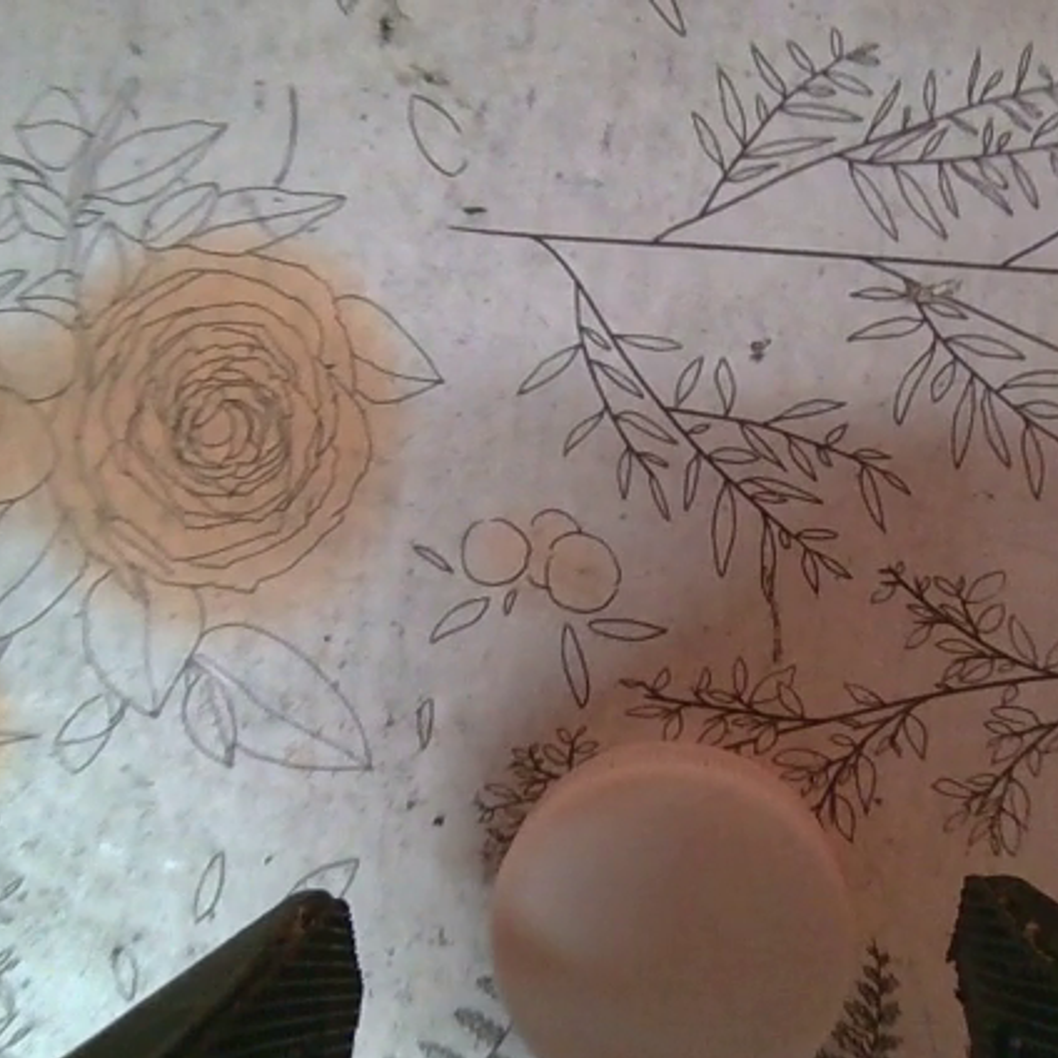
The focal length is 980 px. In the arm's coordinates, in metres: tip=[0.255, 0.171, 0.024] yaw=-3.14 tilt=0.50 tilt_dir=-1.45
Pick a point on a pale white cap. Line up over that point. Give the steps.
Pale white cap: at (672, 929)
Where the gripper would land: (657, 933)
Gap right in the image ≈ 0.002 m
Gap up in the image ≈ 0.001 m
Image right, in the arm's axes = (cos(yaw), sin(yaw)) = (cos(-3.14), sin(-3.14)) = (-1.000, -0.002)
Image up, in the arm's axes = (-sin(yaw), cos(yaw)) = (0.002, -1.000)
Move = gap right × image right + gap up × image up = 0.002 × (-1.000, -0.002) + 0.001 × (0.002, -1.000) = (-0.002, -0.001) m
New position = tip + move = (0.255, 0.171) + (-0.002, -0.001) = (0.253, 0.170) m
Length of the move = √((-0.002)² + (-0.001)²) = 0.002 m
Already lined up (within 0.02 m)? 0.002 < 0.02, so yes
